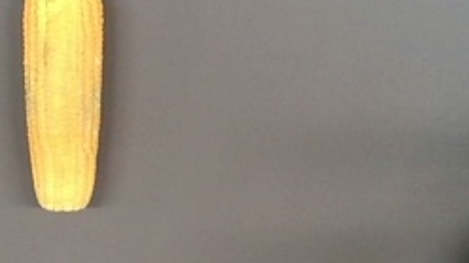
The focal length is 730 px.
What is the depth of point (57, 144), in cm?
48.2
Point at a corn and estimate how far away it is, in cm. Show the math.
Position in the image: (63, 8)
Endpoints: (25, 94), (101, 94)
Apparent span = 101 − 25 = 76 px
Physical span ≈ 4.9 cm
Depth = focal length × physical span / apparent span = 730 × 4.9 / 76 = 47.1 cm
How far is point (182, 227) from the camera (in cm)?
53.9
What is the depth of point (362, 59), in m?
0.52
